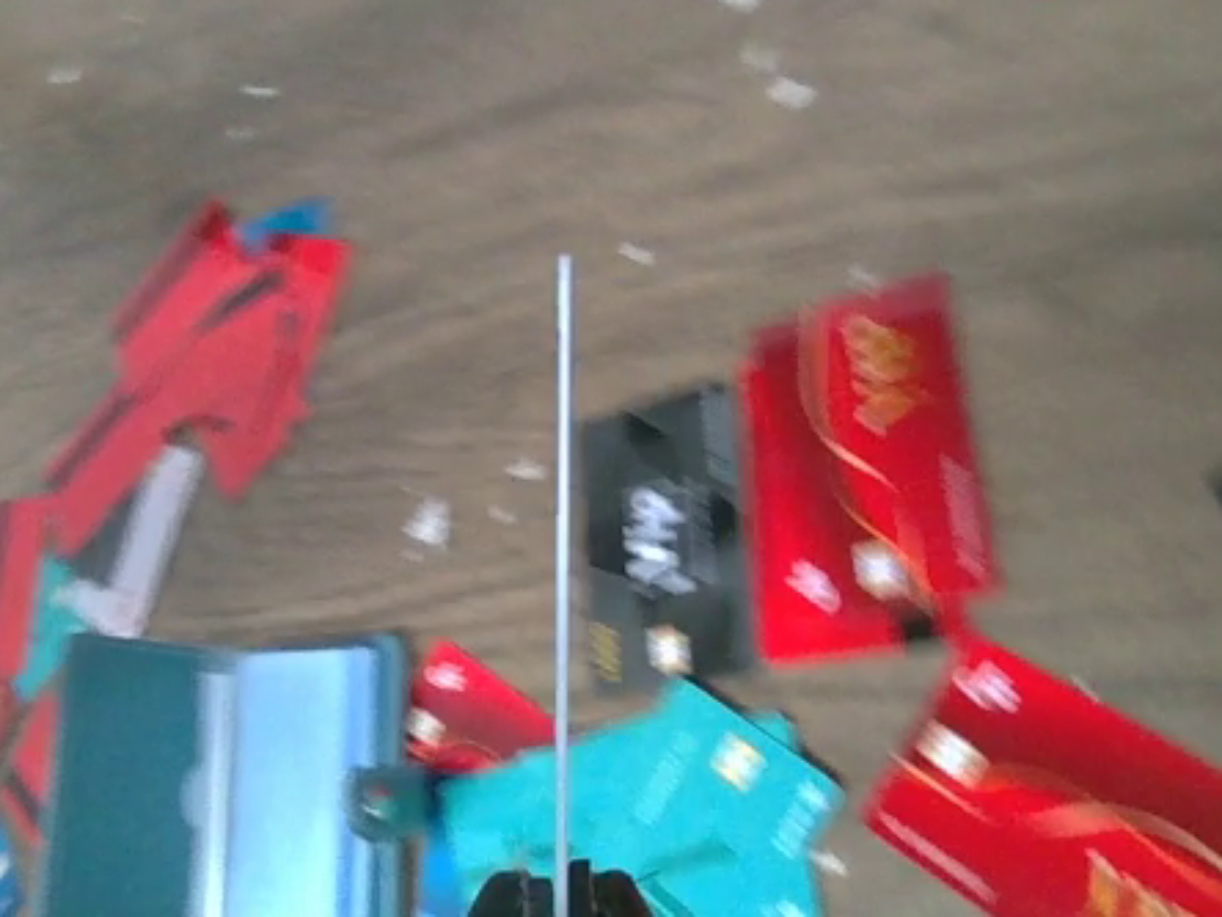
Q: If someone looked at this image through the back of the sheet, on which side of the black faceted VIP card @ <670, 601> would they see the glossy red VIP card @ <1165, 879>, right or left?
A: Left.
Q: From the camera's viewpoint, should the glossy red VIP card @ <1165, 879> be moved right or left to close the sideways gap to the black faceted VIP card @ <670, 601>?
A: Left.
